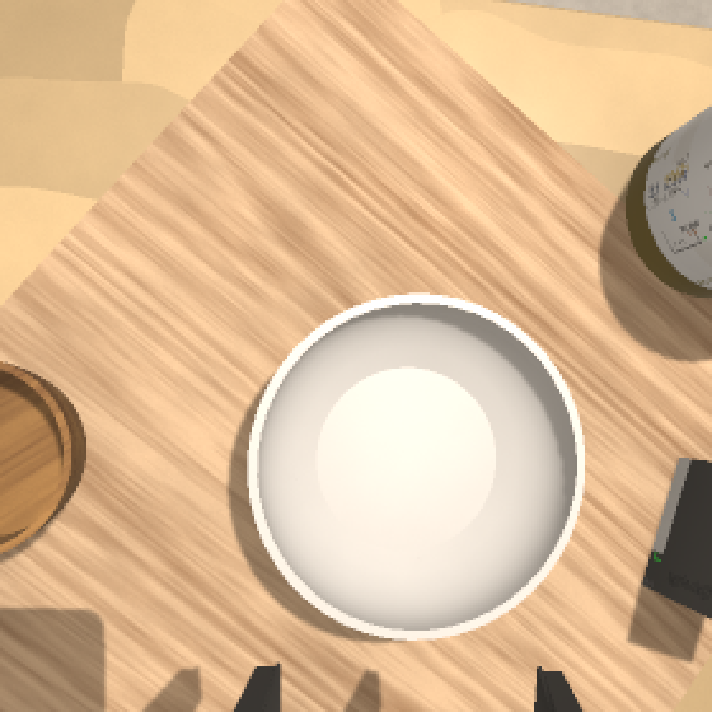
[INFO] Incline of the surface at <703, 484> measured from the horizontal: 90 degrees
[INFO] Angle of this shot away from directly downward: 7 degrees
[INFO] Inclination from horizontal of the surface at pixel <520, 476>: 35 degrees
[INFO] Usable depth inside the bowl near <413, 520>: 2.6 cm
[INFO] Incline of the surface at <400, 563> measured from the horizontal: 29 degrees
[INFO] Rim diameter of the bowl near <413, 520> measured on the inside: 10.2 cm
